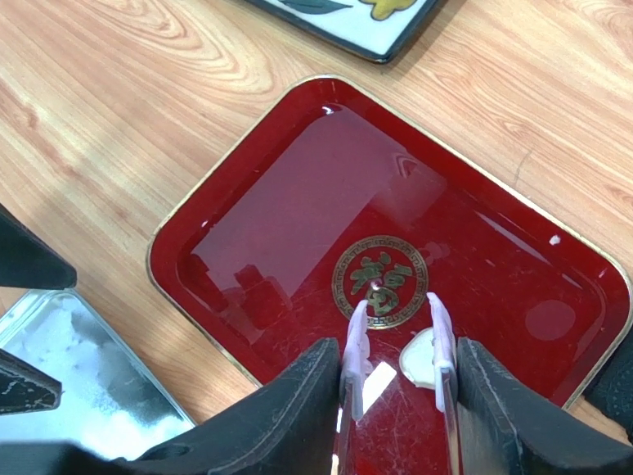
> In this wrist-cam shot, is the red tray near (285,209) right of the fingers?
No
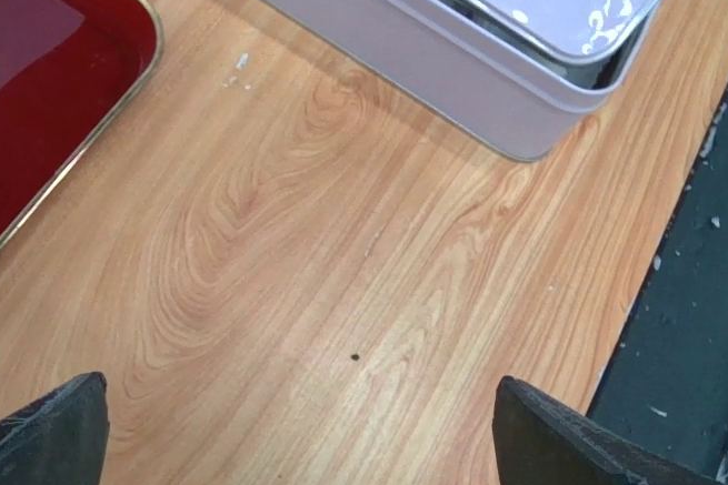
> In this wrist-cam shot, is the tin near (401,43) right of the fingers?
Yes
